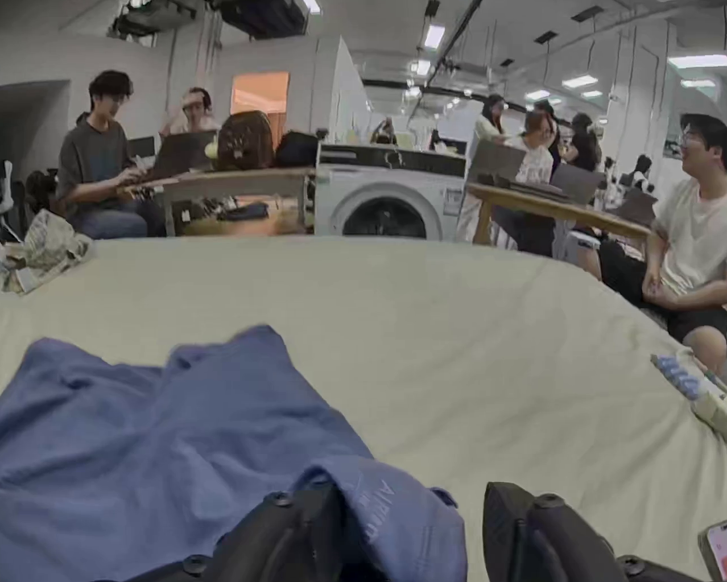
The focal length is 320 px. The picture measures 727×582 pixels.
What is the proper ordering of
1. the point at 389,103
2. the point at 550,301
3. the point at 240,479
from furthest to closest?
1. the point at 389,103
2. the point at 550,301
3. the point at 240,479

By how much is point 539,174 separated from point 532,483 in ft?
7.27

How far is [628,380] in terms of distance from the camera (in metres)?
0.35

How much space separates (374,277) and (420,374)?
29.9 cm

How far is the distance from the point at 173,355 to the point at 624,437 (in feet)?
1.69

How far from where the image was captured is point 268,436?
235 millimetres

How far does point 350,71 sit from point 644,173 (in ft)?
18.83

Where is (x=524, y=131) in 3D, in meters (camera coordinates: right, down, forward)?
(1.041, -1.139, 1.884)

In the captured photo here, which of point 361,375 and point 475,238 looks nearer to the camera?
point 361,375

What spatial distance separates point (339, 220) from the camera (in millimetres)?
1319

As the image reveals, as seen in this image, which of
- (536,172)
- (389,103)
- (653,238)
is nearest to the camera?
(653,238)

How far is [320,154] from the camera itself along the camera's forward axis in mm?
1213

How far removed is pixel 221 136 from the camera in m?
1.21

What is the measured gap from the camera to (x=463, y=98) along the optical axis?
677.3 centimetres

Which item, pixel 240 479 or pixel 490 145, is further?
pixel 490 145

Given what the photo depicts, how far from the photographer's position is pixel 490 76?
646.7 cm

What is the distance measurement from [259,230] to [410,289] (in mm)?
1225

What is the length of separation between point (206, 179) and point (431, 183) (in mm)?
920

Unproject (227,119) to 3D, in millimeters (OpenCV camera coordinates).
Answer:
(-588, -737, 1209)

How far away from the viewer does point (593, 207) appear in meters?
1.35

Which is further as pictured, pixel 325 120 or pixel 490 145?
pixel 325 120

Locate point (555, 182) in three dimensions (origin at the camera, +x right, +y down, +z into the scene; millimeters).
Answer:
(987, -622, 1474)

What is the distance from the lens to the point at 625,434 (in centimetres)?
25.5
